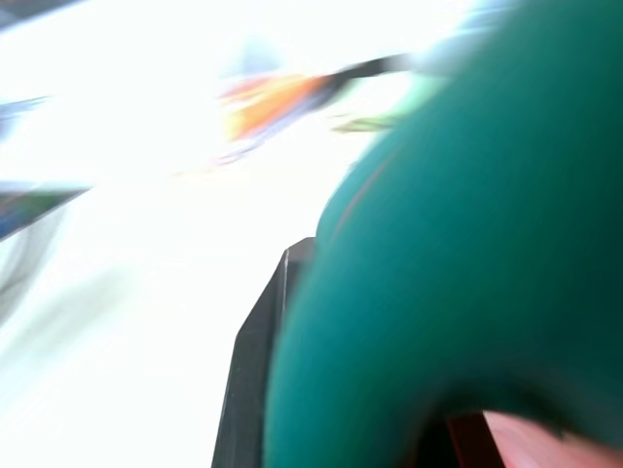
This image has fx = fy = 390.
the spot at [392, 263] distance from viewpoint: 63 millimeters
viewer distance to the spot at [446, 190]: 62 millimeters
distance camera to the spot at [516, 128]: 60 millimeters
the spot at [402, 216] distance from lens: 65 millimeters
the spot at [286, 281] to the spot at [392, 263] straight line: 21 millimeters
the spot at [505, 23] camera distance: 67 millimeters
